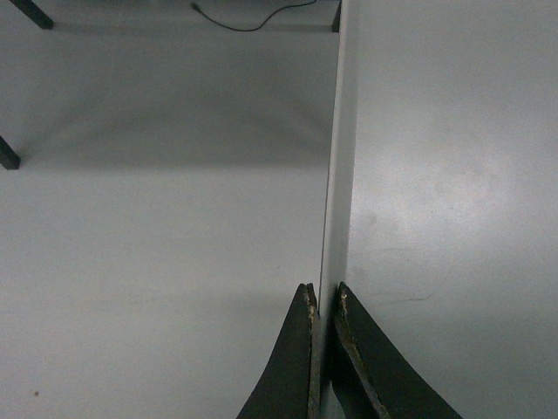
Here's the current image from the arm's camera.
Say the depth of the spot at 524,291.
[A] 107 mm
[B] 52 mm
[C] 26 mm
A
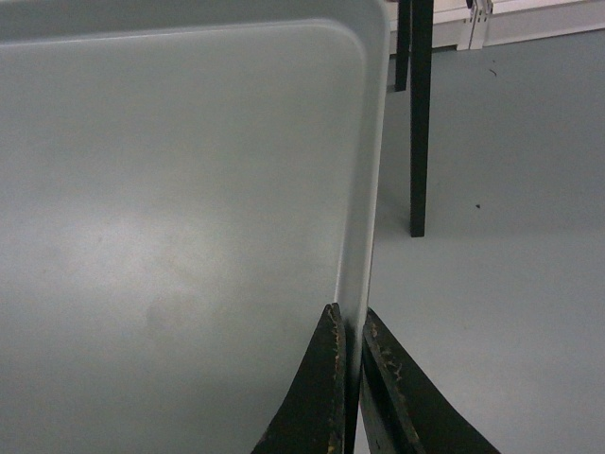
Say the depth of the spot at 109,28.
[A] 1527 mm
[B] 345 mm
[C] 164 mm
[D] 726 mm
C
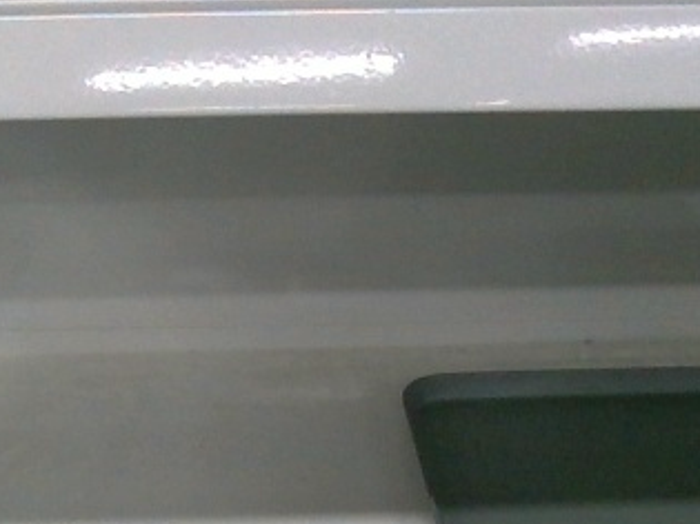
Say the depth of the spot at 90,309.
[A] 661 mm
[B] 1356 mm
A
